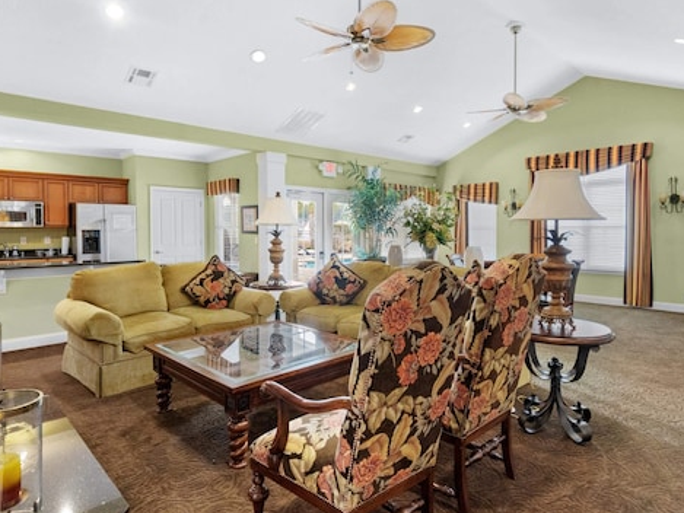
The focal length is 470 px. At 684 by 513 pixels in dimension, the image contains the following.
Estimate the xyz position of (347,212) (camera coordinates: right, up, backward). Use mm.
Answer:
(97, 776, -8007)

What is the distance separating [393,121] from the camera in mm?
7130

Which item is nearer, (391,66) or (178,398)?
(178,398)

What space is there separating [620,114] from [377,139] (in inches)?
149

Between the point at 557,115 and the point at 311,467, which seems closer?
the point at 311,467

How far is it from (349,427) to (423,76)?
214 inches

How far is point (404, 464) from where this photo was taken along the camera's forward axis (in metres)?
1.70

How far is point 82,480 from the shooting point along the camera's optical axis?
134 cm

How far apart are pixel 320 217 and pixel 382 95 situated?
7.64 ft

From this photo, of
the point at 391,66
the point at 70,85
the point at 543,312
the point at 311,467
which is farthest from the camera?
the point at 391,66

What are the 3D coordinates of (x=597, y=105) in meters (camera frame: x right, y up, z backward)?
(4.08, 2.42, -7.37)

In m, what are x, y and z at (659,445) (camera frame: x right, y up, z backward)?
(1.88, -1.12, -2.81)

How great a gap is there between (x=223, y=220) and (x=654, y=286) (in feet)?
22.9

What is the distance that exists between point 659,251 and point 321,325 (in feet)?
18.6

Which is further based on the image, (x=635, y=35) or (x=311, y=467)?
(x=635, y=35)

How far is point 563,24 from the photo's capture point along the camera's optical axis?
4.97m

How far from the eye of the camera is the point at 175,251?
814 centimetres

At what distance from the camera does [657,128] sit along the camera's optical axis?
684 centimetres

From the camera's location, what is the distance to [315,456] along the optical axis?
170 cm

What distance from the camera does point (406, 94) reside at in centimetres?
637

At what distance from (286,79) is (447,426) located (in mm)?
4423

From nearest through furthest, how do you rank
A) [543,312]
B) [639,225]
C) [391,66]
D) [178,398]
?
[543,312], [178,398], [391,66], [639,225]

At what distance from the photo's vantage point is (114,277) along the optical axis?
4.13 m
